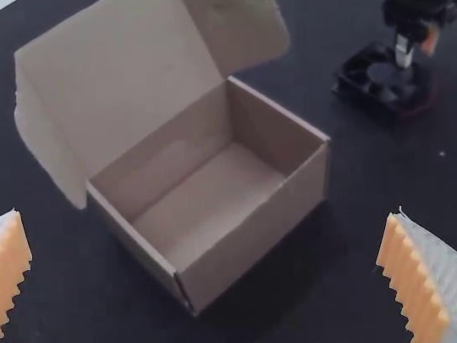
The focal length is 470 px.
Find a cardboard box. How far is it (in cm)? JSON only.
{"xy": [200, 169], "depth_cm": 49.4}
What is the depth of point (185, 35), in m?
0.421
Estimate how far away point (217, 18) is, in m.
0.407
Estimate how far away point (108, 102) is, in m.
0.393
